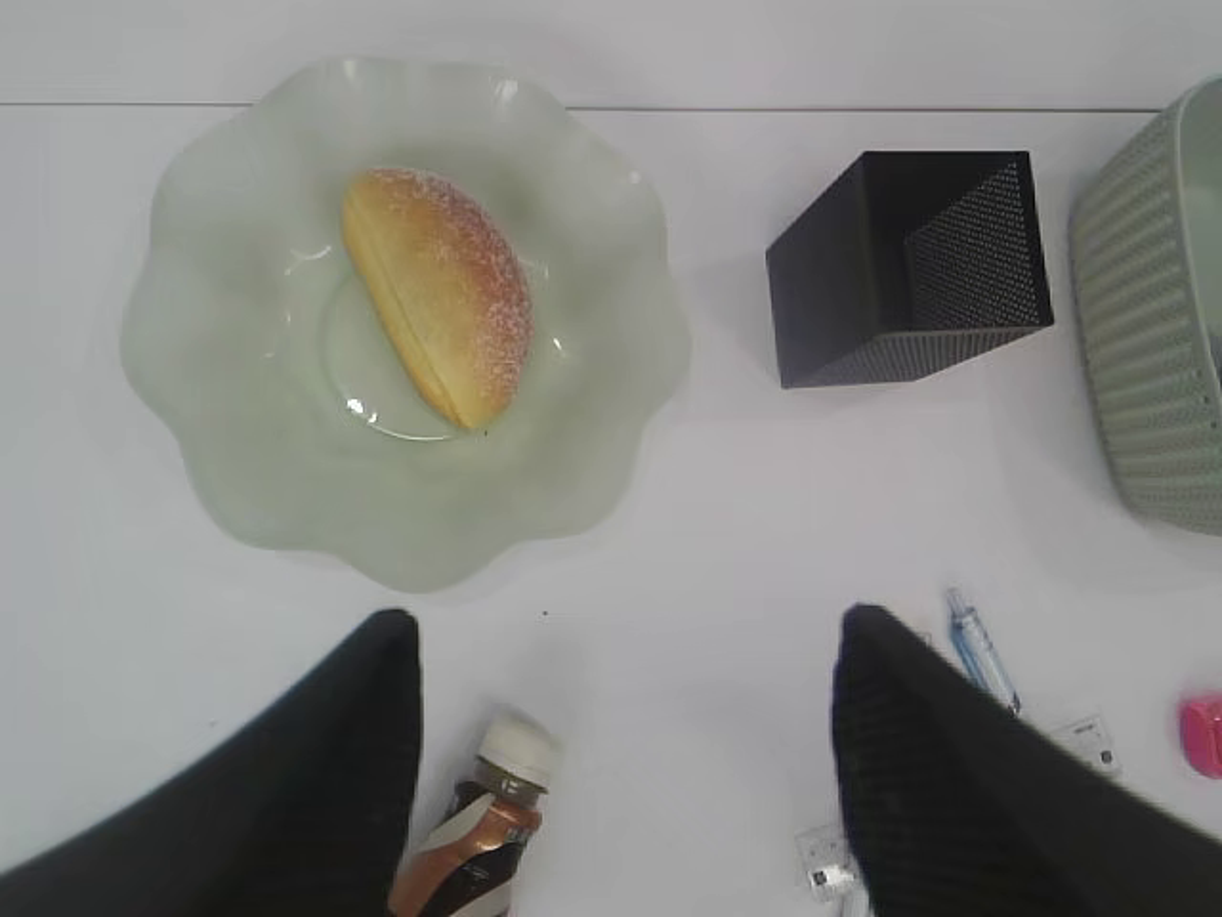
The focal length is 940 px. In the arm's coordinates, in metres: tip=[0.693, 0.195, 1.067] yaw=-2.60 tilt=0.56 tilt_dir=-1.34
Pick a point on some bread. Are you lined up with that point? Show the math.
Bread: at (442, 289)
Going straight down, the gripper lands at: (485, 609)
Error right in the picture ~ -0.026 m
Error up in the picture ~ 0.126 m
Picture right, in the arm's axes = (cos(yaw), sin(yaw)) = (cos(-2.60), sin(-2.60)) = (-0.857, -0.516)
Picture up, in the arm's axes = (-sin(yaw), cos(yaw)) = (0.516, -0.857)
Move = error right * picture right + error up * picture up = -0.026 * (-0.857, -0.516) + 0.126 * (0.516, -0.857) = (0.087, -0.095) m
New position = tip + move = (0.693, 0.195) + (0.087, -0.095) = (0.780, 0.100) m
Distance to move = sqrt(0.087**2 + (-0.095)**2) = 0.129 m
Lined up (within 0.02 m)? 0.129 >= 0.02, so no
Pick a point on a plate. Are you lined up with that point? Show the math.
Plate: at (251, 478)
Going straight down, the gripper lands at: (485, 609)
Error right in the picture ~ -0.095 m
Error up in the picture ~ 0.051 m
Picture right, in the arm's axes = (cos(yaw), sin(yaw)) = (cos(-2.60), sin(-2.60)) = (-0.857, -0.516)
Picture up, in the arm's axes = (-sin(yaw), cos(yaw)) = (0.516, -0.857)
Move = error right * picture right + error up * picture up = -0.095 * (-0.857, -0.516) + 0.051 * (0.516, -0.857) = (0.108, 0.005) m
New position = tip + move = (0.693, 0.195) + (0.108, 0.005) = (0.801, 0.200) m
Distance to move = sqrt(0.108**2 + 0.005**2) = 0.108 m
Lined up (within 0.02 m)? 0.108 >= 0.02, so no
